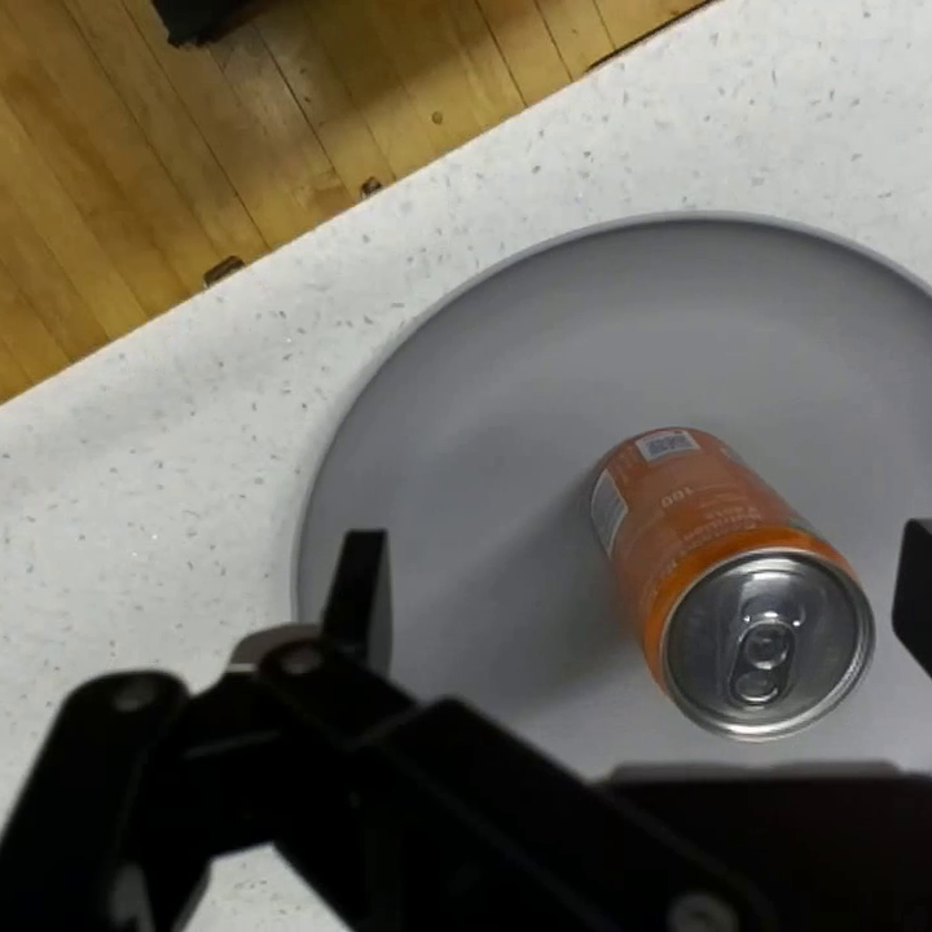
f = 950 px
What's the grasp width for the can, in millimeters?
around 54 mm

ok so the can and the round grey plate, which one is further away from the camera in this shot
the round grey plate

